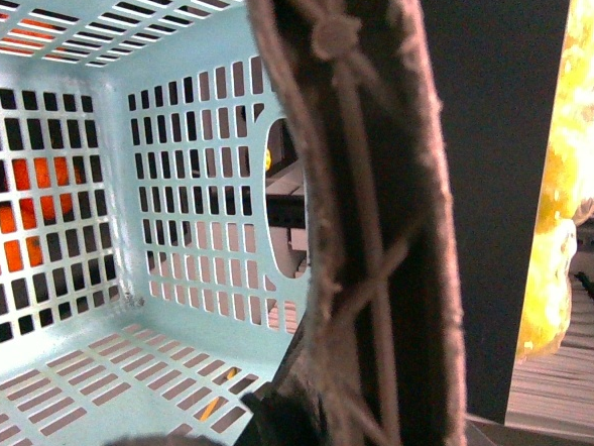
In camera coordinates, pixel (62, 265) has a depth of 0.305 metres.
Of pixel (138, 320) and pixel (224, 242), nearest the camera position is pixel (224, 242).
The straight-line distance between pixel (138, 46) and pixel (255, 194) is 0.131 metres.
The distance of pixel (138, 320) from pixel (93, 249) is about 0.077 metres.
